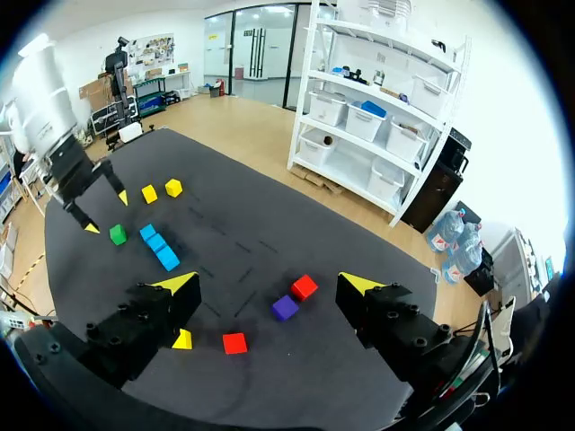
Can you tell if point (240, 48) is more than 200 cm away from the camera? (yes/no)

yes

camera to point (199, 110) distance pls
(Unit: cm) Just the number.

268

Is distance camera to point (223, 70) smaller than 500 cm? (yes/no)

yes

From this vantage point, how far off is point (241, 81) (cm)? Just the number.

317

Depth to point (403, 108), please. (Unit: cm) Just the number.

90

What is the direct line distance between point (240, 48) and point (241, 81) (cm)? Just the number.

75

